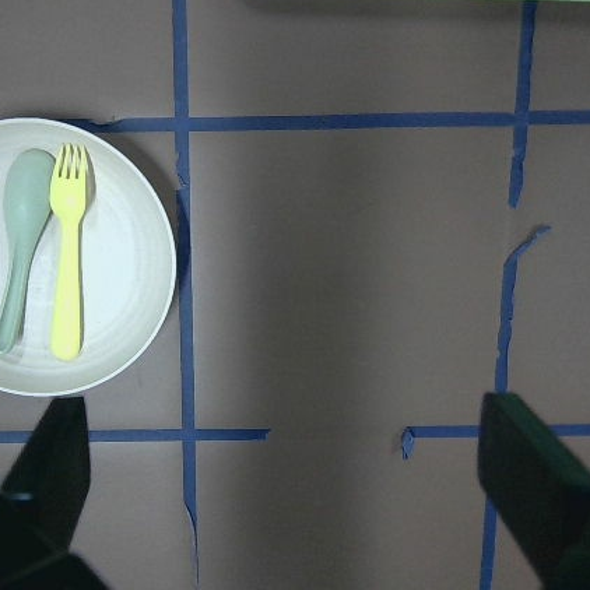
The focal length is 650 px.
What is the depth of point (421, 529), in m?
0.53
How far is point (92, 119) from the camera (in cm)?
46.8
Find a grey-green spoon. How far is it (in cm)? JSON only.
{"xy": [25, 195], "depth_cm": 46.0}
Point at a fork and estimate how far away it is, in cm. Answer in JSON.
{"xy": [70, 171], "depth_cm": 45.7}
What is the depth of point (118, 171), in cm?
46.7
